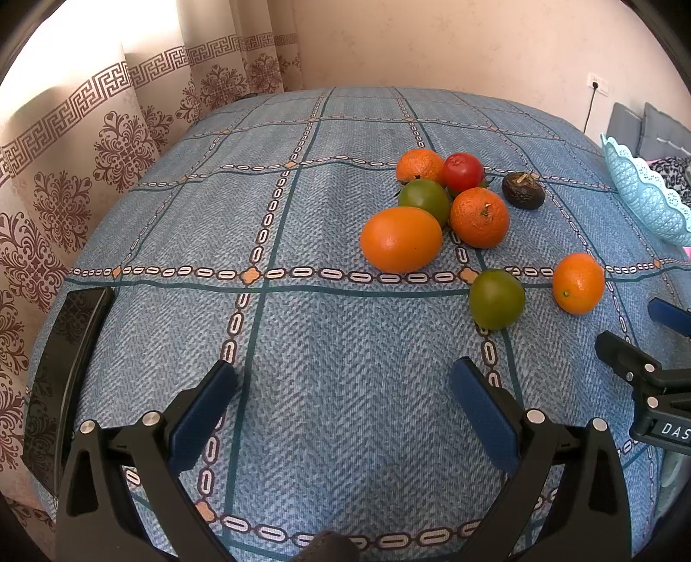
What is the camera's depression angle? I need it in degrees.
53
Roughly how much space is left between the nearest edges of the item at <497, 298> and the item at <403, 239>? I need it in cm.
2.6
